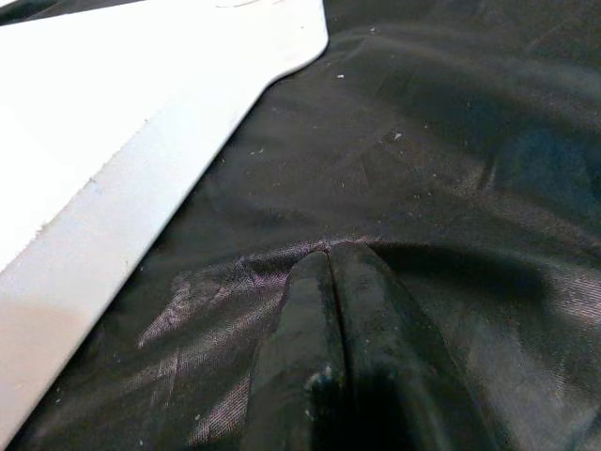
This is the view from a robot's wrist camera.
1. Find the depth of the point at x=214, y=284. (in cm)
approximately 12.2 centimetres
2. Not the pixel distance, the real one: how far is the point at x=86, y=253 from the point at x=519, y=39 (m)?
approximately 0.195 metres
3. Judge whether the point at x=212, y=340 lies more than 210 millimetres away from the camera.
nope
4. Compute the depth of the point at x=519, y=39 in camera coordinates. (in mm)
approximately 169 millimetres
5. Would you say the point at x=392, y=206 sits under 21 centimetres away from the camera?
yep
